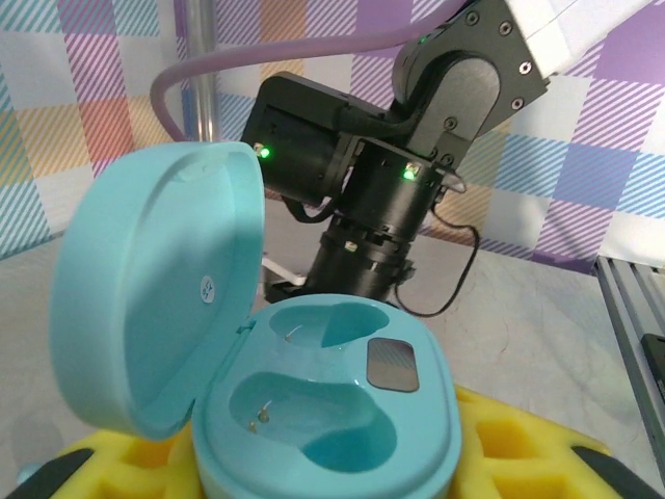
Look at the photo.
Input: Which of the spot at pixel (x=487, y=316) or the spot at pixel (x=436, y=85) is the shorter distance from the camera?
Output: spot at pixel (x=436, y=85)
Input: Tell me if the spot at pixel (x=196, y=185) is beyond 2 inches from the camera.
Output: Yes
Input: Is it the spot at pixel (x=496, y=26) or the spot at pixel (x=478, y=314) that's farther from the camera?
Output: spot at pixel (x=478, y=314)
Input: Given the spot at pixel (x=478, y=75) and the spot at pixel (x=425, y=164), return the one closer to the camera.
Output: spot at pixel (x=478, y=75)
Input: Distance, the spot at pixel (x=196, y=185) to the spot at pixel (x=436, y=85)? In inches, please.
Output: 6.3
